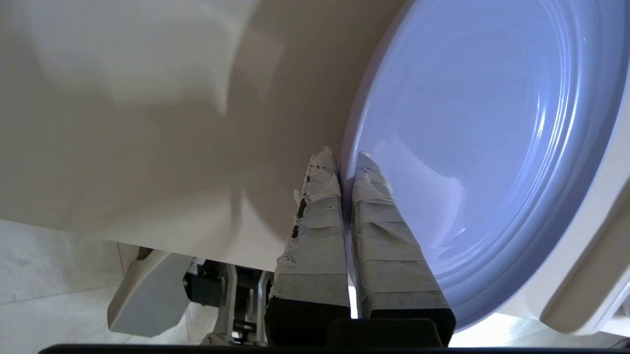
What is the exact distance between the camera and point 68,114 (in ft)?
0.372

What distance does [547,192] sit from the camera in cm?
20.9

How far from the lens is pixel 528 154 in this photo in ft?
0.672

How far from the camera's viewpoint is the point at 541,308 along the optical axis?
0.298m

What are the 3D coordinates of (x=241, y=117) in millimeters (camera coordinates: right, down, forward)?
(-31, -28, 136)

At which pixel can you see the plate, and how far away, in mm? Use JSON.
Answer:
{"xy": [482, 148], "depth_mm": 190}

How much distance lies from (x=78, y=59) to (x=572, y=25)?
235mm

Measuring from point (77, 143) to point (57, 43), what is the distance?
0.113 feet

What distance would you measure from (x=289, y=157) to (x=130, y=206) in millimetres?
71

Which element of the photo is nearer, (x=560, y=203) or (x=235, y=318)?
(x=560, y=203)

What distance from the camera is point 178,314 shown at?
3.001 feet

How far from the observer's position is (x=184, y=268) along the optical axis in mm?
873

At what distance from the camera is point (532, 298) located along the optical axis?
0.285m

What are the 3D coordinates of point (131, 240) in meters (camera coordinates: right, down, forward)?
(-0.081, 0.025, 0.138)

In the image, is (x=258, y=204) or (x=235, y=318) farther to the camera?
(x=235, y=318)

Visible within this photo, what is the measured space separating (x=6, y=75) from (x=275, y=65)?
0.297 ft

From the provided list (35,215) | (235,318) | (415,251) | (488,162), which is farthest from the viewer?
(235,318)

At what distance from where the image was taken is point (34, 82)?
10.7cm
